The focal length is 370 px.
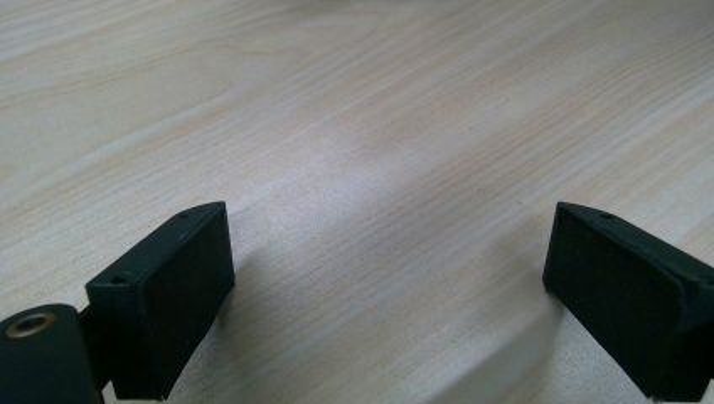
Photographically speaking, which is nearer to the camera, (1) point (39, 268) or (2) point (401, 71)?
(1) point (39, 268)

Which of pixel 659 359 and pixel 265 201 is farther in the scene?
pixel 265 201

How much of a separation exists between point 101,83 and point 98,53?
2.3 cm

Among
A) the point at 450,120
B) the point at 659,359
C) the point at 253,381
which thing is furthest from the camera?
the point at 450,120

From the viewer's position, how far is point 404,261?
0.455ft

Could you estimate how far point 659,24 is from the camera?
0.679 feet

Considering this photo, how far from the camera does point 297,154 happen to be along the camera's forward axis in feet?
0.526

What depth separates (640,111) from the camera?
0.577 ft

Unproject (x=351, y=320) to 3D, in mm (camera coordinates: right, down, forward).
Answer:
(-1, 42, 128)

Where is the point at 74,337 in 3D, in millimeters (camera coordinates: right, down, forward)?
(-44, 21, 57)

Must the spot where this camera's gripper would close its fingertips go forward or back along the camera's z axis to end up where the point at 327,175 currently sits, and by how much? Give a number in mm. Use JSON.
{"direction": "forward", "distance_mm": 43}

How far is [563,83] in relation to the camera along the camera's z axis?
0.184 meters

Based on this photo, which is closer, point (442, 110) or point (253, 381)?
point (253, 381)

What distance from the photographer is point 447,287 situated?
13.4 centimetres

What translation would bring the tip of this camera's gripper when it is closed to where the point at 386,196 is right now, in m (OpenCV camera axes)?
(0.002, -0.009, 0.039)

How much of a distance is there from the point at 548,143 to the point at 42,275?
21.3 cm

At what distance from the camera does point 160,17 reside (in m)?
0.201

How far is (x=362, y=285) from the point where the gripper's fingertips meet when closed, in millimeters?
33

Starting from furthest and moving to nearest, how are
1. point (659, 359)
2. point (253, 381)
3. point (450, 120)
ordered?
point (450, 120)
point (253, 381)
point (659, 359)

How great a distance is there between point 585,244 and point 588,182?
8.4cm

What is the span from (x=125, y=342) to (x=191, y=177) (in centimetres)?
9.9

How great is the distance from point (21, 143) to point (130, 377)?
152 millimetres

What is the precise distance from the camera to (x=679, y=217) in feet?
0.490

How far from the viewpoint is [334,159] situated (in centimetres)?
16.0

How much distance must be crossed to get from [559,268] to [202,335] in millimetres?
95

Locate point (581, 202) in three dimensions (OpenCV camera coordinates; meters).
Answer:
(0.095, 0.001, 0.152)

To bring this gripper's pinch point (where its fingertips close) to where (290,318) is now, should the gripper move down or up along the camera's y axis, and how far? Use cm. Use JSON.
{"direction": "down", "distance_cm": 3.5}
